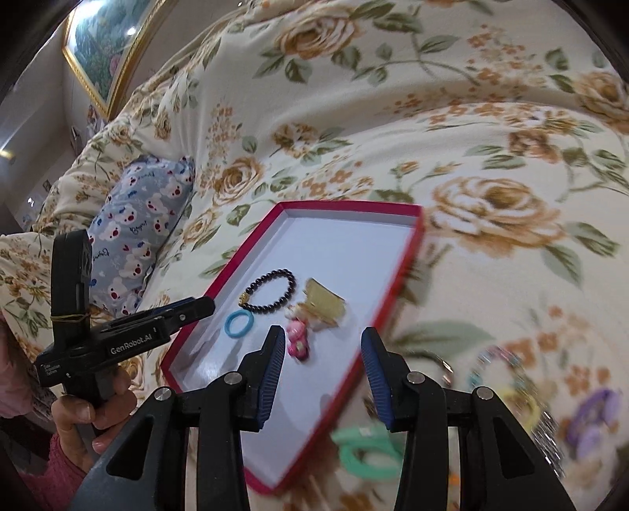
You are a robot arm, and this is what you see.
Pixel (365, 167) or pixel (147, 199), which one's closer?
A: pixel (365, 167) B: pixel (147, 199)
Answer: A: pixel (365, 167)
How far off is pixel (365, 167) from pixel (305, 212)?
A: 6.6 cm B: 11.7 cm
Answer: B: 11.7 cm
depth of pixel (242, 427)
A: 27.1 cm B: 6.4 cm C: 16.8 cm D: 10.4 cm
Answer: B: 6.4 cm
Which has the larger depth value, pixel (457, 234) or pixel (236, 87)?
A: pixel (457, 234) B: pixel (236, 87)
Answer: B: pixel (236, 87)
